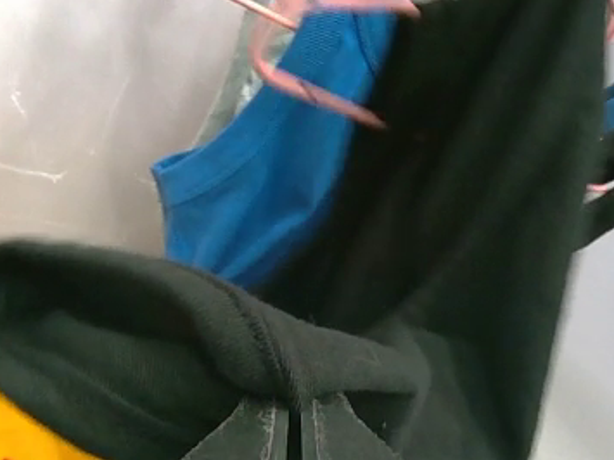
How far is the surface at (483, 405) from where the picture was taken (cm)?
Its depth is about 20.4 cm.

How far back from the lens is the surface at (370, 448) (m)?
Close to 0.091 m.

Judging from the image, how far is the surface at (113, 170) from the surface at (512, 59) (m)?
That's roughly 0.486 m.

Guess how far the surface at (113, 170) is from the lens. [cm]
Somewhere near 62.9 cm.

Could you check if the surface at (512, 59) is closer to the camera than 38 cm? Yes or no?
Yes.

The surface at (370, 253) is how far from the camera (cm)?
That's 26.3 cm.

